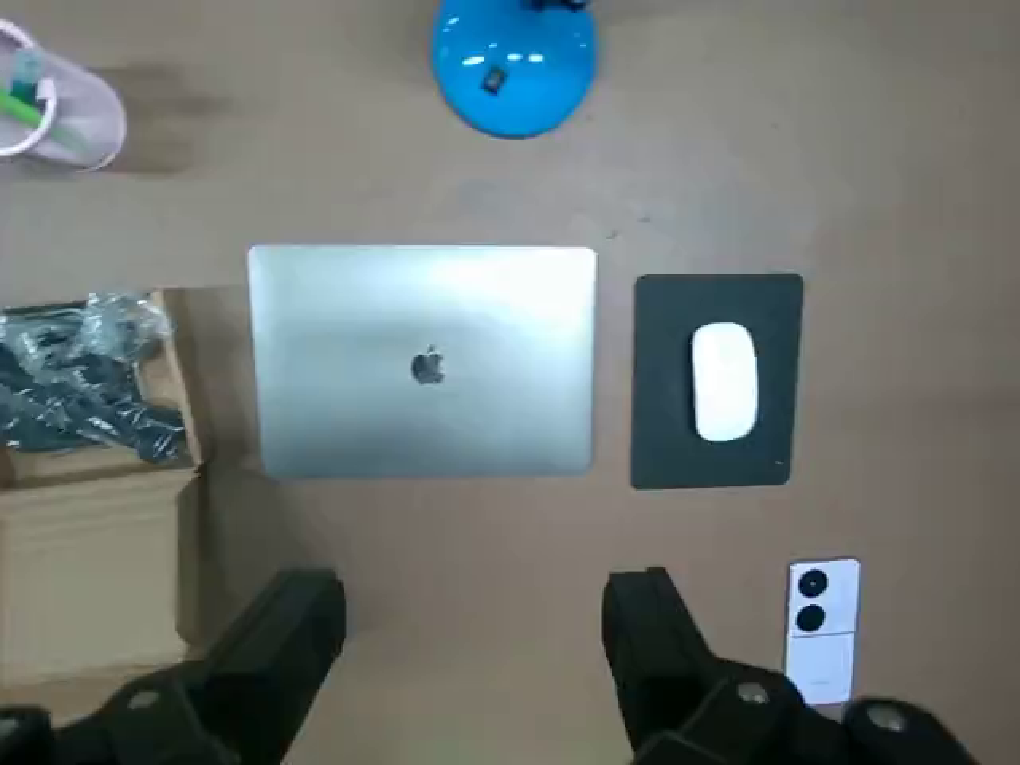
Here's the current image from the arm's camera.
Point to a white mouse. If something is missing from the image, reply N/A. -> (x=722, y=378)
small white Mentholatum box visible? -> no
